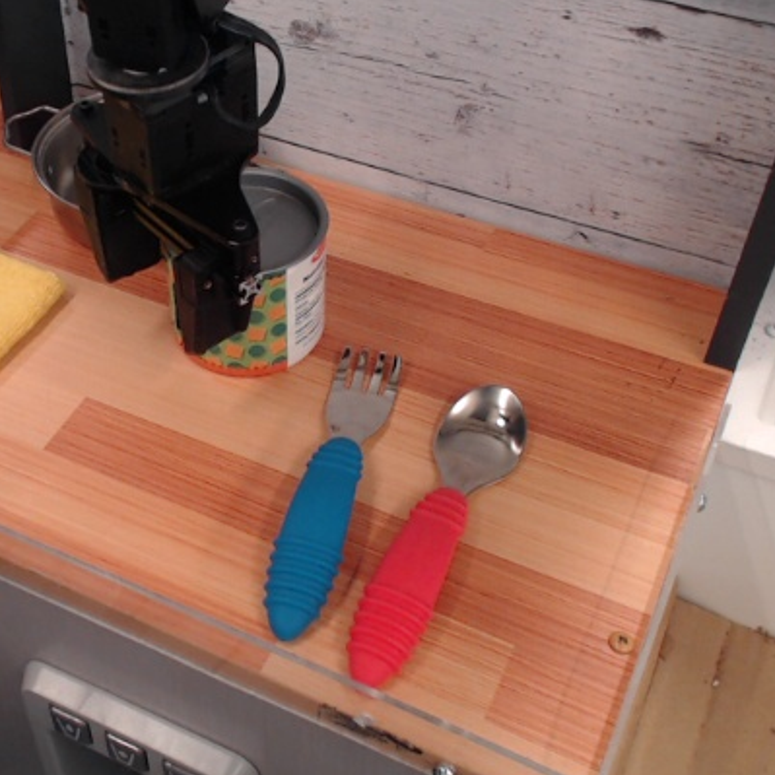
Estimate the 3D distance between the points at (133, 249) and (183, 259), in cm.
7.1
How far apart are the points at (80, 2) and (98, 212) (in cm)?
9.0
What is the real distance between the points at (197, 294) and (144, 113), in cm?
6.4
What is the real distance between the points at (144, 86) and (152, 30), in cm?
1.7
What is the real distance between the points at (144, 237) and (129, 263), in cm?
1.2
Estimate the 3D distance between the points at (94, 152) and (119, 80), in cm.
7.3
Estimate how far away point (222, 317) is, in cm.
43.2
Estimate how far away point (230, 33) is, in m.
0.390
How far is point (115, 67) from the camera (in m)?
0.375
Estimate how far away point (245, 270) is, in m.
0.398
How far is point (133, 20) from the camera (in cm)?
36.1
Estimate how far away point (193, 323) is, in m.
0.418
